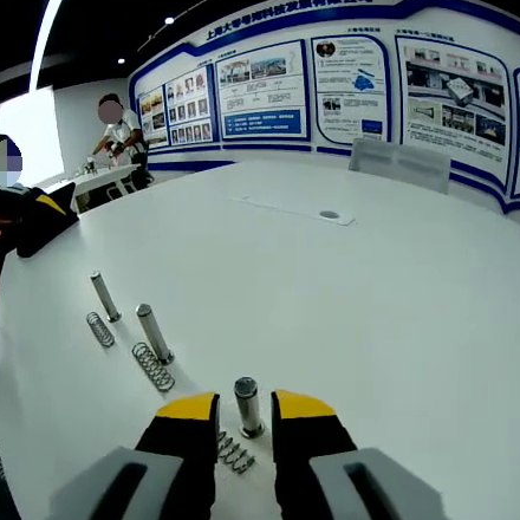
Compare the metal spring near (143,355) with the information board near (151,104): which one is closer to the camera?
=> metal spring
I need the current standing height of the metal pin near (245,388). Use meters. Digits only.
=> 0.057
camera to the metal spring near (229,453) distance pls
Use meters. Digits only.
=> 0.126
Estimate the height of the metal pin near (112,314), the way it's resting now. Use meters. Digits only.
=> 0.055
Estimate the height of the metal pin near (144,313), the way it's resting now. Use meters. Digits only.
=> 0.057
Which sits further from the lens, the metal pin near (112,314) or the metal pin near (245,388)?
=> metal pin near (112,314)
